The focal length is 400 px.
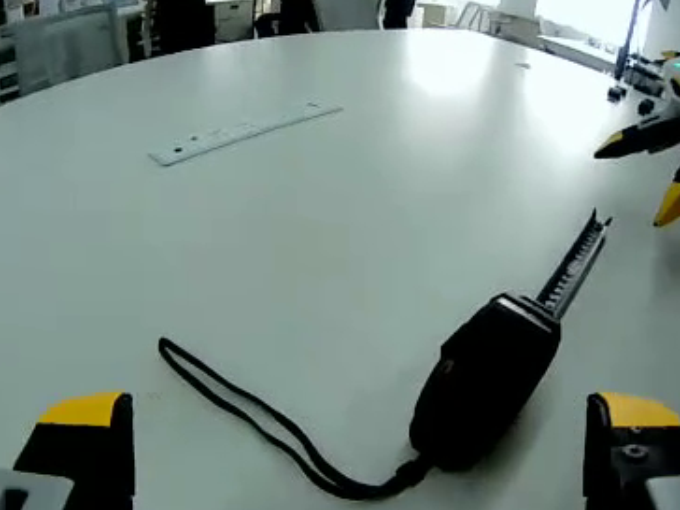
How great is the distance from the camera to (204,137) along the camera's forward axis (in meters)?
0.47

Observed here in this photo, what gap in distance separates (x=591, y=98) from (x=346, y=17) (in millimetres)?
1062

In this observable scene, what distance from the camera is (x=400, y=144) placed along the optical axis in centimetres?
49.7

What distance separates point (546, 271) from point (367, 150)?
0.26 meters

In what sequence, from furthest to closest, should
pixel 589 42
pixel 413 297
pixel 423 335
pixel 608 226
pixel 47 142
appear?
pixel 589 42
pixel 47 142
pixel 608 226
pixel 413 297
pixel 423 335

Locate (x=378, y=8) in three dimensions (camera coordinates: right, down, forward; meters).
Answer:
(0.163, -1.186, 1.632)

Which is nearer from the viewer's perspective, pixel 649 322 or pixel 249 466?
pixel 249 466

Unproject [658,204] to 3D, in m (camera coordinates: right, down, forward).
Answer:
(0.469, -0.064, 0.440)

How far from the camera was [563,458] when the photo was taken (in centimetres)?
18.5

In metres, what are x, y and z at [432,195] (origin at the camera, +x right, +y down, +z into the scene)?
(0.097, -0.062, 0.403)

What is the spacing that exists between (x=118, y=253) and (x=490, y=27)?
5.74m

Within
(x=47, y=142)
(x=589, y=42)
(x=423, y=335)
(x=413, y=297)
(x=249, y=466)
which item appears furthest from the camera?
(x=589, y=42)

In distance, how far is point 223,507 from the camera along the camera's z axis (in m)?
0.16

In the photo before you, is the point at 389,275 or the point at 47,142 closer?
the point at 389,275

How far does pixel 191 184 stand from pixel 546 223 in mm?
377

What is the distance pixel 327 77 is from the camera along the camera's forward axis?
72.8 centimetres

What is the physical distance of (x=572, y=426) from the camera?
0.660 feet

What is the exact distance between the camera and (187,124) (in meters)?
0.51

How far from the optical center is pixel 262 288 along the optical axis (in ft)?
0.93

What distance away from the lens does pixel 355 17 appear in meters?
1.51

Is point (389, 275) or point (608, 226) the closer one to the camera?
point (389, 275)

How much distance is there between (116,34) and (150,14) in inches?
64.13

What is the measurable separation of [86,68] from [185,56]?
2.279 ft
